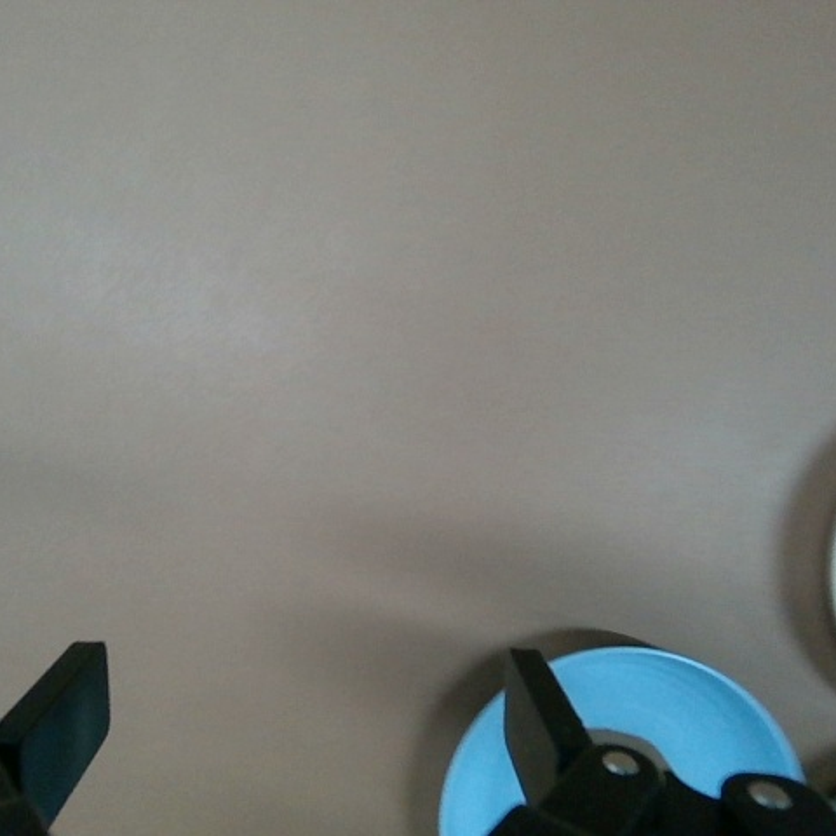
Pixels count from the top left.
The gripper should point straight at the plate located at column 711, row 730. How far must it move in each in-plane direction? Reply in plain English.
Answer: Slide 21.3 cm right and 12.8 cm down.
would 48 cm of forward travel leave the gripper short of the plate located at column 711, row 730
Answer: No
